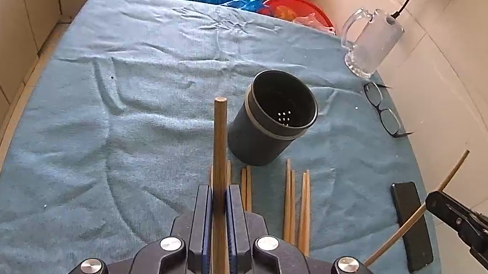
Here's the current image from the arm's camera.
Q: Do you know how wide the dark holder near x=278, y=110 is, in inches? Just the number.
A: 3
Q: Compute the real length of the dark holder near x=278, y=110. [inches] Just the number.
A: 5
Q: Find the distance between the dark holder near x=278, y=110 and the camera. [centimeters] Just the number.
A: 31
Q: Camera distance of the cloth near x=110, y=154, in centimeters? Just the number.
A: 29
